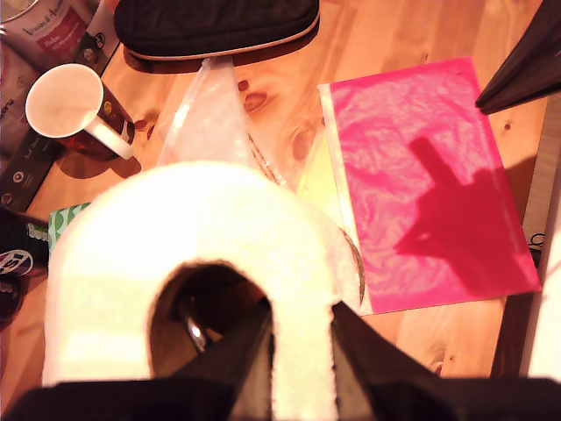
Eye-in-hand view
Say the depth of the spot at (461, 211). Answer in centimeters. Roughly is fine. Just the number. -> 40
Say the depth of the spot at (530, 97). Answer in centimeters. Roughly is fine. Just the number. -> 21
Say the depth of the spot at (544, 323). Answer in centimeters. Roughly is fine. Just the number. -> 36
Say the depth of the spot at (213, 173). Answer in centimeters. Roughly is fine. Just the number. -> 11
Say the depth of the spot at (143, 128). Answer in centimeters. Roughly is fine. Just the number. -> 47
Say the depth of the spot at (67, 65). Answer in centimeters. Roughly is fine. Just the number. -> 41
